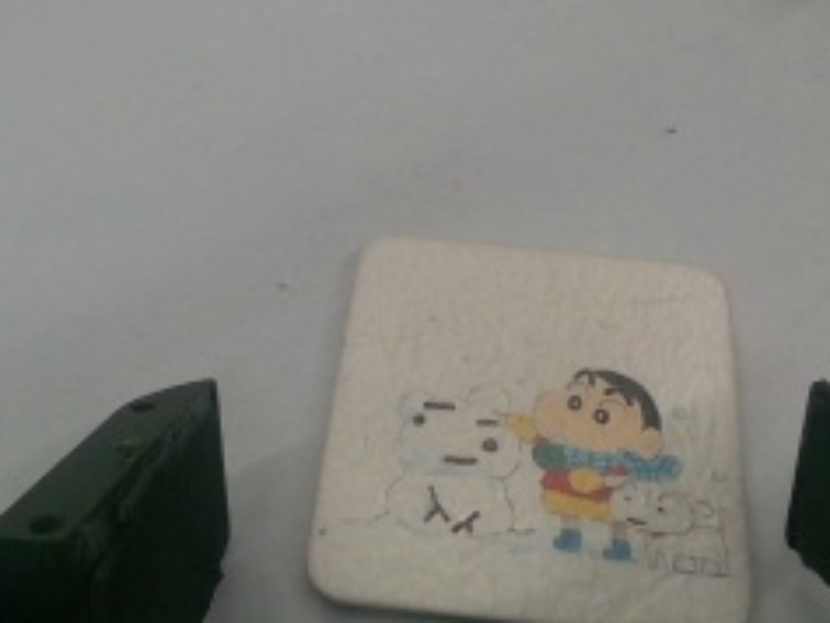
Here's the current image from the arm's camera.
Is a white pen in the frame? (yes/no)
No.
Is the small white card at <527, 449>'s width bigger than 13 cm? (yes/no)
No.
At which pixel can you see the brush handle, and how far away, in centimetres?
No brush handle in view, so I can't say.
